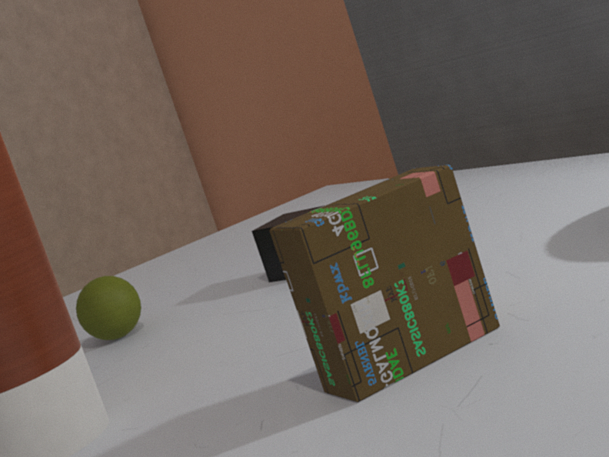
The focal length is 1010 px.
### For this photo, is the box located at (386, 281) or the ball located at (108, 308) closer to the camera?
the box

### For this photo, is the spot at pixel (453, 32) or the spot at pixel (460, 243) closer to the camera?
the spot at pixel (460, 243)

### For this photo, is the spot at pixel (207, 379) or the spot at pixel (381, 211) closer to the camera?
the spot at pixel (381, 211)

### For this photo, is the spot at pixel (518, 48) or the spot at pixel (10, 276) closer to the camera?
the spot at pixel (10, 276)

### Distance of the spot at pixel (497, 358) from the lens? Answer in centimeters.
approximately 41.0 cm

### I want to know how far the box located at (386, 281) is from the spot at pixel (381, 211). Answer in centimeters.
approximately 2.9 cm

